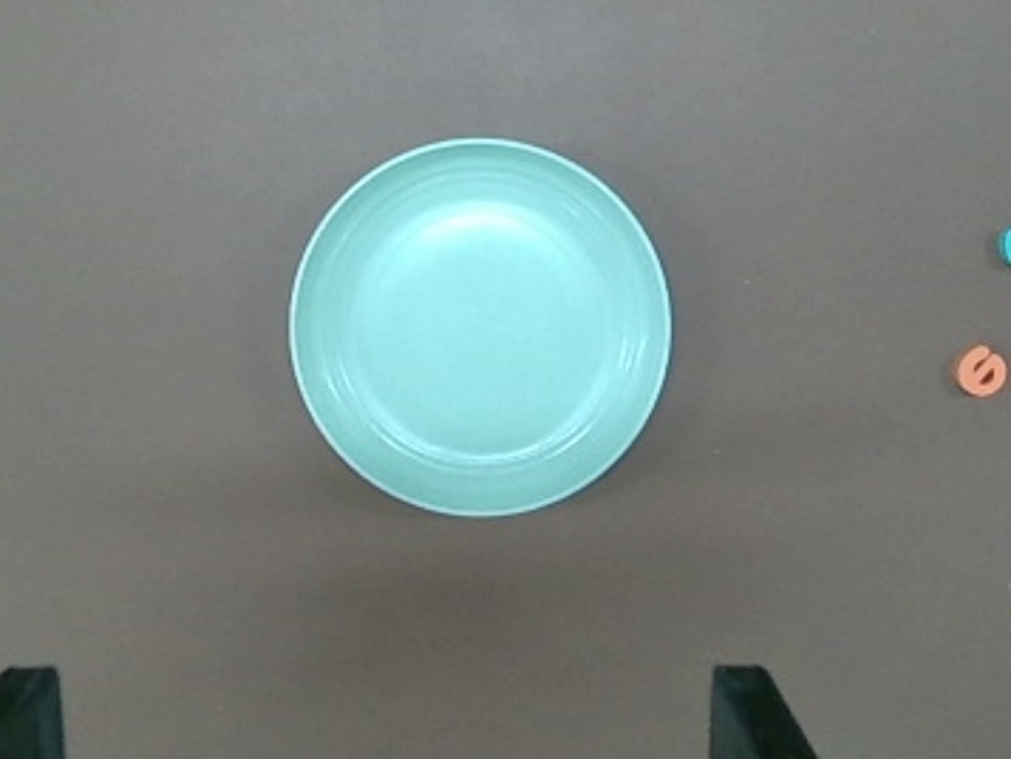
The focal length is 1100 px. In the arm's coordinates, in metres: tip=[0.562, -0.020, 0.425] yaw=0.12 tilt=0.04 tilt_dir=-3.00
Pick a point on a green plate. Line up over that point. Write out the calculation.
Green plate: pixel (480, 329)
Where the gripper would land: (472, 322)
Error right in the picture ≈ 0.004 m
Error up in the picture ≈ -0.003 m
Picture right, in the arm's axes = (cos(yaw), sin(yaw)) = (cos(0.12), sin(0.12)) = (0.993, 0.120)
Picture up, in the arm's axes = (-sin(yaw), cos(yaw)) = (-0.120, 0.993)
Move = error right · picture right + error up · picture up = 0.004 · (0.993, 0.120) + (-0.003) · (-0.120, 0.993) = (0.004, -0.002) m
Goal = tip + move = (0.562, -0.020) + (0.004, -0.002) = (0.566, -0.022) m
Length of the move = √(0.004² + (-0.002)²) = 0.004 m
Lined up before moving (within 0.02 m)? 0.004 < 0.02, so yes
